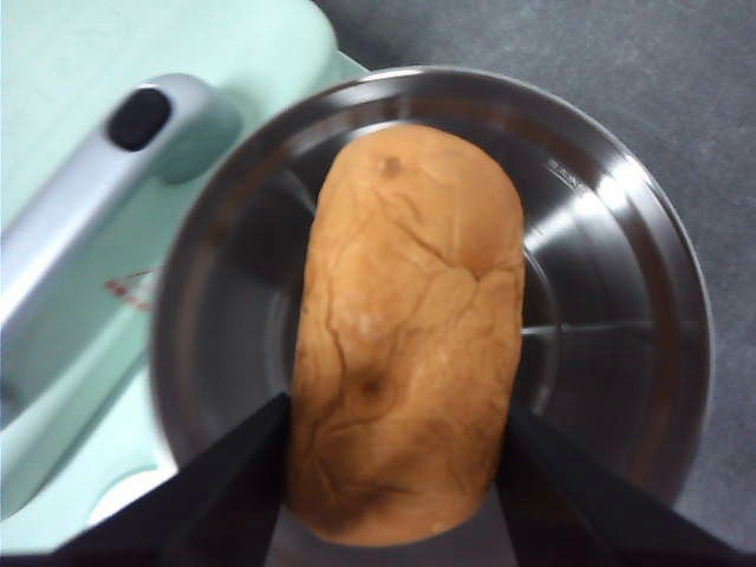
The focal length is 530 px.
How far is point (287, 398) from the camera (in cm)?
11.6
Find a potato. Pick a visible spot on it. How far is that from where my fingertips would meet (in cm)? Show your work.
Where the fingertips would meet: at (391, 410), depth ≈ 12.3 cm
Potato: at (408, 332), depth ≈ 9.8 cm
Ahead = object depth − fingertip depth = 9.8 − 12.3 = -2.5 cm
Right of the fingertips ≈ 0.3 cm
Down from the fingertips ≈ -2.0 cm
Straight-line distance = √(ahead² + right² + down²) = √((-2.5)² + 0.3² + (-2.0)²) = 3.2 cm
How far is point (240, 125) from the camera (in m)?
0.195
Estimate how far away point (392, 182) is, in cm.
10.3
